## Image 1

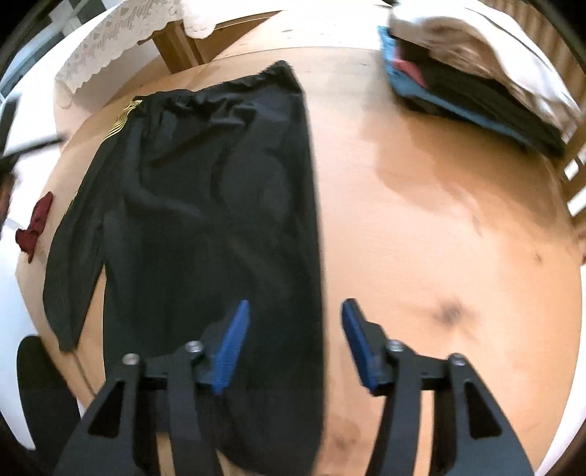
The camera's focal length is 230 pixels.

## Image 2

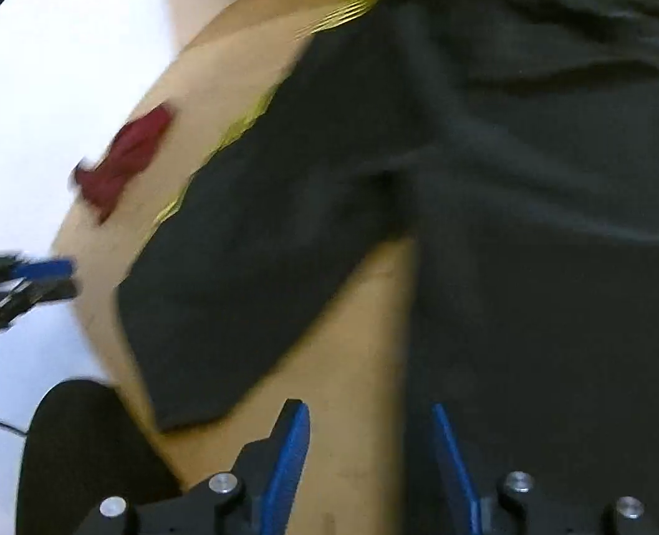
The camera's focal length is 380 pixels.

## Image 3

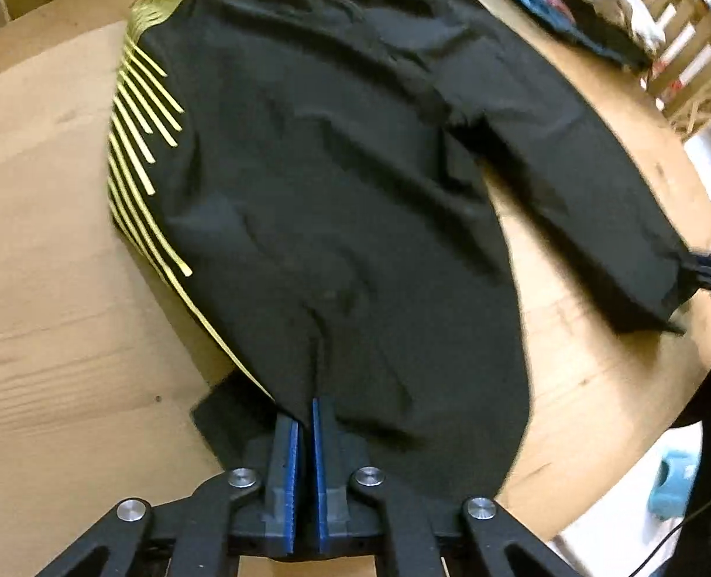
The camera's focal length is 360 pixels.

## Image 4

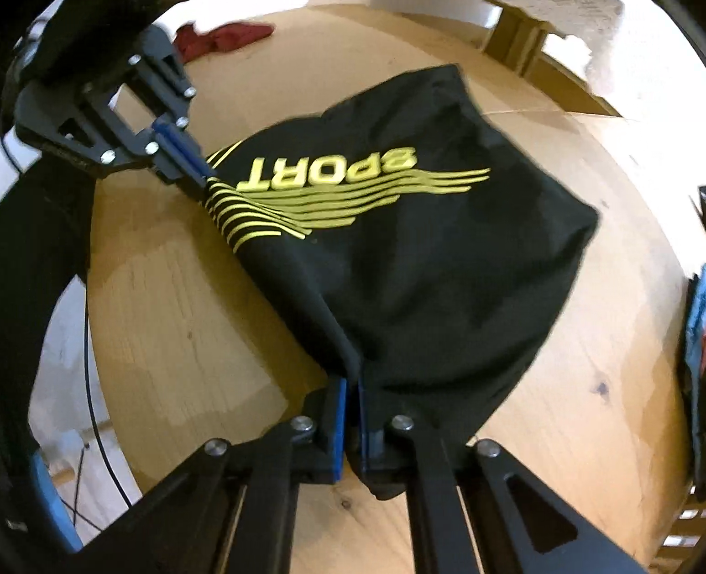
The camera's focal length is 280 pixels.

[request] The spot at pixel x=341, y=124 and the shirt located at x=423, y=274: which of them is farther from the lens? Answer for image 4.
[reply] Looks like the spot at pixel x=341, y=124.
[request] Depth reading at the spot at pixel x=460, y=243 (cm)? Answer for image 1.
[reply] It's about 15.4 centimetres away.
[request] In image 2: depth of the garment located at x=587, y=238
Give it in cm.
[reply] The camera is 15.8 centimetres from the garment located at x=587, y=238.
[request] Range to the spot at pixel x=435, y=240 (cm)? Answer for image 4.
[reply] 14.7 centimetres from the camera.
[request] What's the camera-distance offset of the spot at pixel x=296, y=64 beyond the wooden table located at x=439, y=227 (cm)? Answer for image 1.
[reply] Around 14.4 centimetres, I think.
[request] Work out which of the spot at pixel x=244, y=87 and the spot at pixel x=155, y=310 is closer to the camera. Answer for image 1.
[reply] The nearer one is the spot at pixel x=155, y=310.
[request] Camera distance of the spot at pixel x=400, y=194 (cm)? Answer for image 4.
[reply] 15.7 centimetres from the camera.
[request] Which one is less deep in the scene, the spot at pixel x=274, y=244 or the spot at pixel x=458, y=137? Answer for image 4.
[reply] Going with the spot at pixel x=274, y=244.
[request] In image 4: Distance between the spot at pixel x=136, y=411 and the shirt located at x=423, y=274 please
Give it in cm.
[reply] Around 18.9 centimetres.
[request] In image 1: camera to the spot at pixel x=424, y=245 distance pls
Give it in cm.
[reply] It's roughly 16.0 centimetres from the lens.
